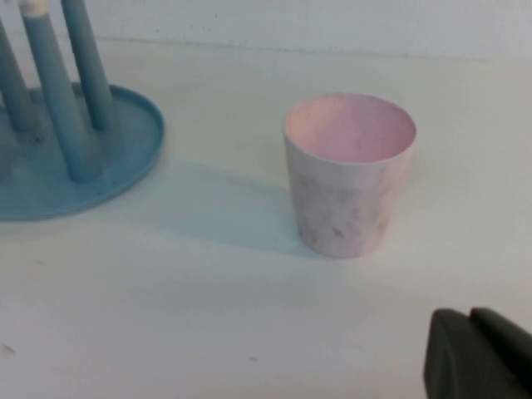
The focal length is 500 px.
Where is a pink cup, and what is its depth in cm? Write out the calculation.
Pixel: (347, 141)
Opposite edges: (311, 247), (362, 94)
Apparent size = sqrt((362 - 311)^2 + (247 - 94)^2) = 161 px
Real size ≈ 10.7 cm
Distance = focal length * real size / apparent size = 500 * 10.7 / 161 = 33.2 cm
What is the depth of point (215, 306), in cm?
31.6
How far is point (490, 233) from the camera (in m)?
0.354
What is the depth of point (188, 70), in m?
0.555
